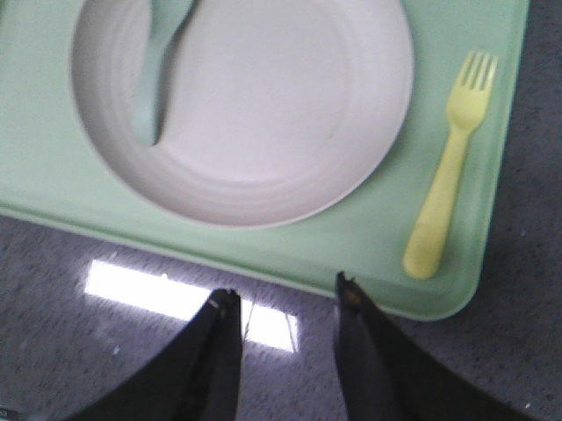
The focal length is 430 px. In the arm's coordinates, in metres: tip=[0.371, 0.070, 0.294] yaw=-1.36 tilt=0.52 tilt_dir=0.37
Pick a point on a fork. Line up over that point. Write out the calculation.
Fork: pixel (469, 98)
Spot straight below the gripper: (311, 288)
Offset right in the picture ~ 0.111 m
Offset up in the picture ~ 0.127 m
Picture right, in the arm's axes = (cos(yaw), sin(yaw)) = (cos(-1.36), sin(-1.36)) = (0.209, -0.978)
Picture up, in the arm's axes = (-sin(yaw), cos(yaw)) = (0.978, 0.209)
Move = offset right * picture right + offset up * picture up = 0.111 * (0.209, -0.978) + 0.127 * (0.978, 0.209) = (0.147, -0.082) m
Target = tip + move = (0.371, 0.070) + (0.147, -0.082) = (0.518, -0.012) m
Distance to move = sqrt(0.147**2 + (-0.082)**2) = 0.168 m
Lined up before the move (within 0.02 m)? 0.168 >= 0.02, so no
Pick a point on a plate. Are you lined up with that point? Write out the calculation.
Plate: pixel (287, 91)
Spot straight below the gripper: (311, 288)
Offset right in the picture ~ -0.013 m
Offset up in the picture ~ 0.139 m
Picture right, in the arm's axes = (cos(yaw), sin(yaw)) = (cos(-1.36), sin(-1.36)) = (0.209, -0.978)
Picture up, in the arm's axes = (-sin(yaw), cos(yaw)) = (0.978, 0.209)
Move = offset right * picture right + offset up * picture up = -0.013 * (0.209, -0.978) + 0.139 * (0.978, 0.209) = (0.133, 0.042) m
Target = tip + move = (0.371, 0.070) + (0.133, 0.042) = (0.504, 0.112) m
Distance to move = sqrt(0.133**2 + 0.042**2) = 0.139 m
Lined up (within 0.02 m)? 0.139 >= 0.02, so no
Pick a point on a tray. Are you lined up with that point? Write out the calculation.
Tray: pixel (57, 184)
Spot straight below the gripper: (311, 288)
Offset right in the picture ~ -0.181 m
Offset up in the picture ~ 0.078 m
Picture right, in the arm's axes = (cos(yaw), sin(yaw)) = (cos(-1.36), sin(-1.36)) = (0.209, -0.978)
Picture up, in the arm's axes = (-sin(yaw), cos(yaw)) = (0.978, 0.209)
Move = offset right * picture right + offset up * picture up = -0.181 * (0.209, -0.978) + 0.078 * (0.978, 0.209) = (0.038, 0.193) m
Target = tip + move = (0.371, 0.070) + (0.038, 0.193) = (0.409, 0.263) m
Distance to move = sqrt(0.038**2 + 0.193**2) = 0.197 m
Lined up (within 0.02 m)? 0.197 >= 0.02, so no
